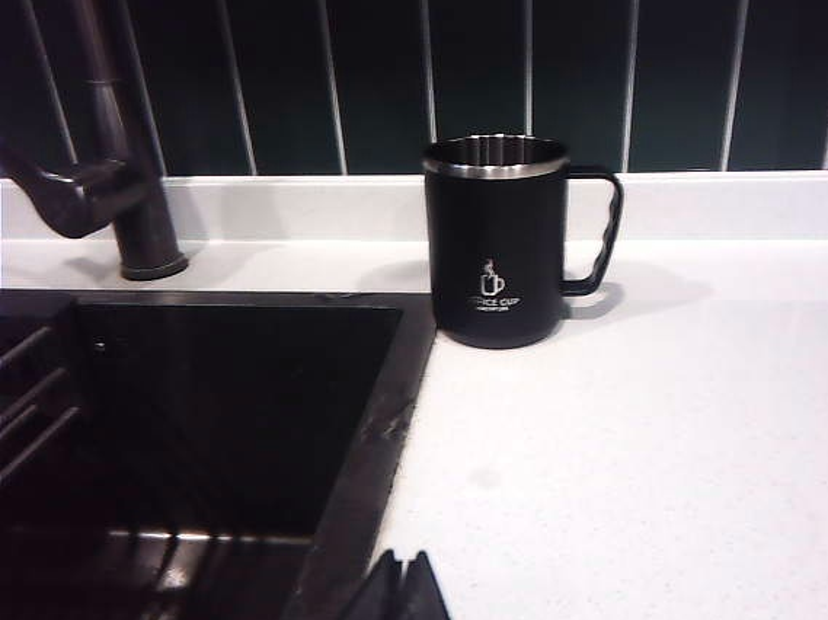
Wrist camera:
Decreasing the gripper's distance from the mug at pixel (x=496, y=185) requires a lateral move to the right.
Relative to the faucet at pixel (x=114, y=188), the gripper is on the right.
